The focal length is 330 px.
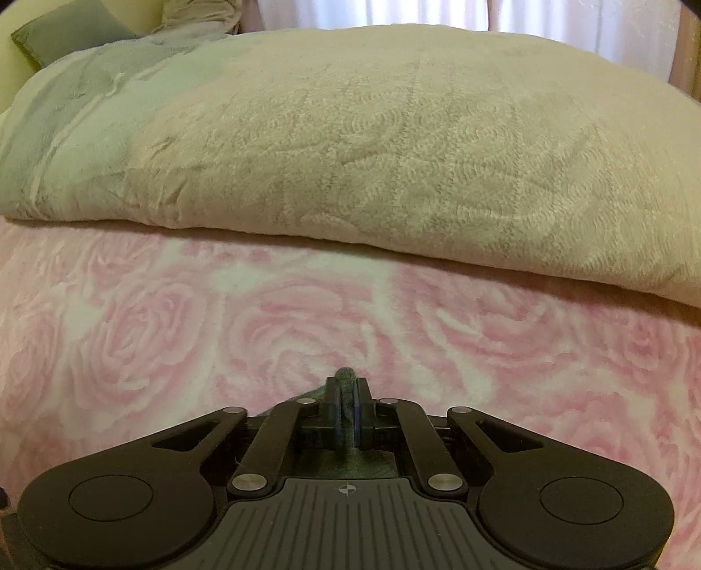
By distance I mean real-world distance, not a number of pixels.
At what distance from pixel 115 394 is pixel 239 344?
0.280ft

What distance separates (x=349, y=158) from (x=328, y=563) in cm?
19.5

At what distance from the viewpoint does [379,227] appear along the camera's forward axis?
19.6 centimetres

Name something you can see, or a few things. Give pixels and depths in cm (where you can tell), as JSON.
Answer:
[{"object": "thick beige duvet", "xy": [392, 153], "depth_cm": 18.7}, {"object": "green cloth", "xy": [346, 377]}, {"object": "grey-green pillow", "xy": [62, 35]}]

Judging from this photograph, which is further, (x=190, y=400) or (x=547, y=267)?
(x=547, y=267)

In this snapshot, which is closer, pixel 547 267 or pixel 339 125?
pixel 547 267

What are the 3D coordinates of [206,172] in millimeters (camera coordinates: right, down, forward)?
(-104, -83, 216)

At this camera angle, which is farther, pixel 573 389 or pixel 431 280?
pixel 431 280

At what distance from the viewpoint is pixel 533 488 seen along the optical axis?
4.8cm

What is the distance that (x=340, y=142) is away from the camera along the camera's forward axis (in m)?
0.193

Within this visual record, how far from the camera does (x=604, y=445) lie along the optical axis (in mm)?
108

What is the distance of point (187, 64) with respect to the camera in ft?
1.067

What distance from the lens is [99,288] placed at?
209mm

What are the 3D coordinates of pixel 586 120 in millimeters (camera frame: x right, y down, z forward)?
(156, -112, 159)

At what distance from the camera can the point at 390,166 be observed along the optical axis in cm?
18.7

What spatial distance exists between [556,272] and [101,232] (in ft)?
1.254

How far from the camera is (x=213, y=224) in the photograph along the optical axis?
23.0cm

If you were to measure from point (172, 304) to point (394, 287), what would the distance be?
137 mm
